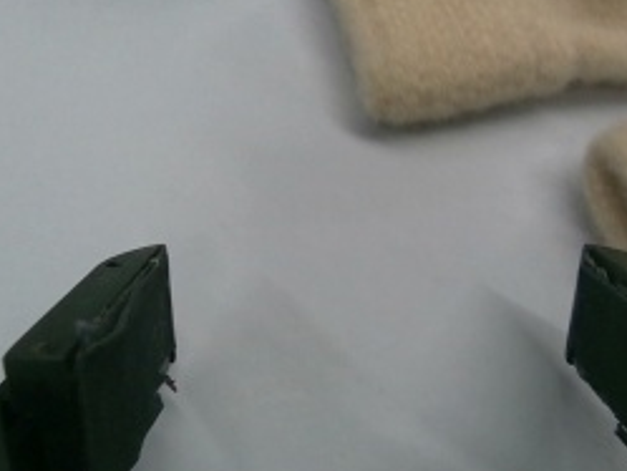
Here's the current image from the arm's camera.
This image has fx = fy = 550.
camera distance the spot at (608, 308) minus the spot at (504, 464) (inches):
-0.8
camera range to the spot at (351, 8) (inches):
5.6
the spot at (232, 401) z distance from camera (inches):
4.2
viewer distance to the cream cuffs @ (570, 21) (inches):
5.4
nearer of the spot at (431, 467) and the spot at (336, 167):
spot at (431, 467)
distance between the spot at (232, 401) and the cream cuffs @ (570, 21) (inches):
4.8
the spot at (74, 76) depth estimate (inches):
6.0
